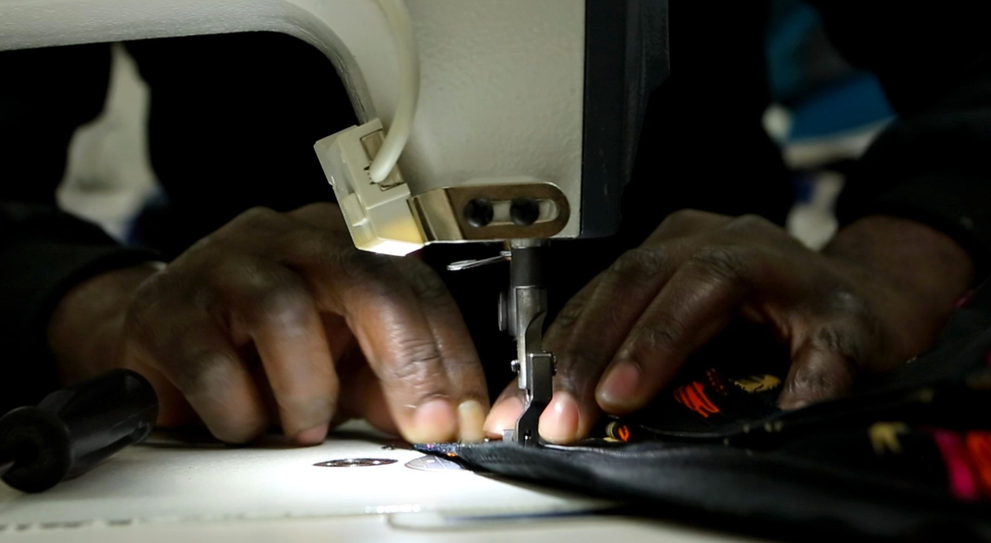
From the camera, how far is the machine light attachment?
388 mm.
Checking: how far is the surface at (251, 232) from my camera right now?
493 mm.
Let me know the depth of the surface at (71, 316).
534 mm.
